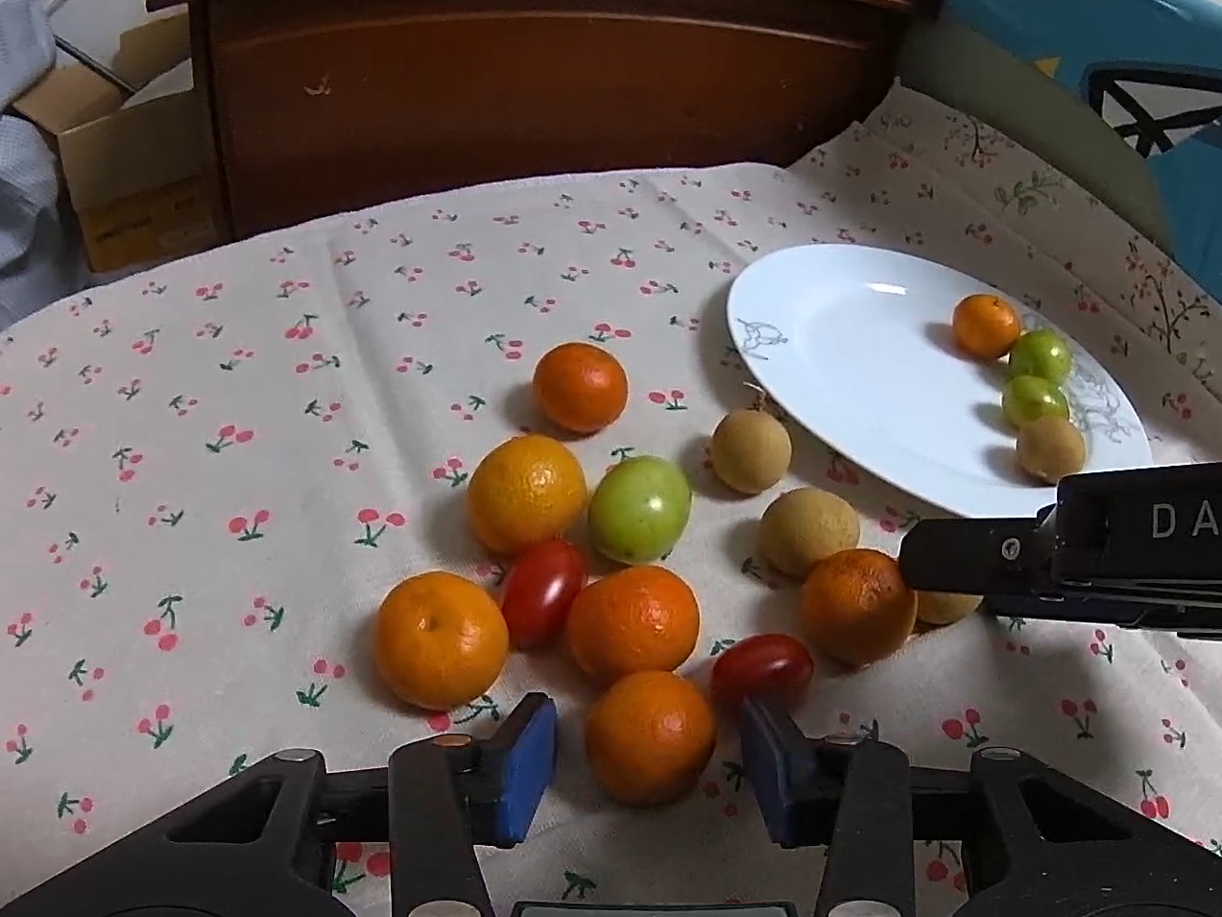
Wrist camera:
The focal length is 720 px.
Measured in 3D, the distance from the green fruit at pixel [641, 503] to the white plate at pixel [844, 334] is 16.2 centimeters.
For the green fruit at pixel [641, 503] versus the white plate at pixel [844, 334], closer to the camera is the green fruit.
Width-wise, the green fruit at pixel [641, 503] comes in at 2.7 centimeters.
